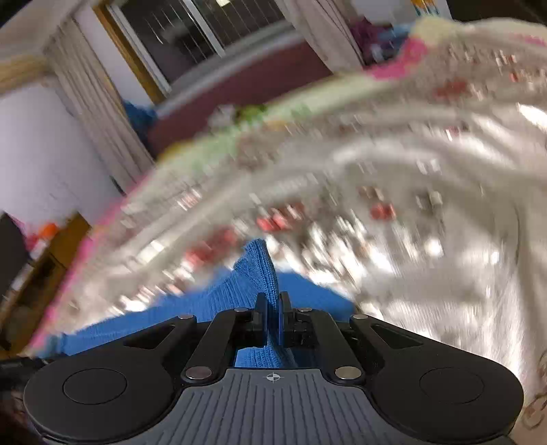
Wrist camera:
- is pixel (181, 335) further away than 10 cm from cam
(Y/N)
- N.
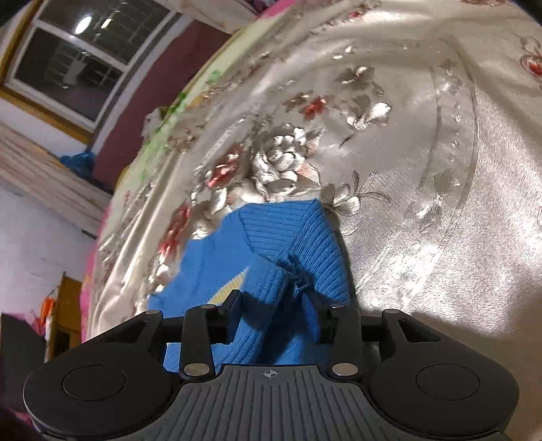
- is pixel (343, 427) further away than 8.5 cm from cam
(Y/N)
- N.
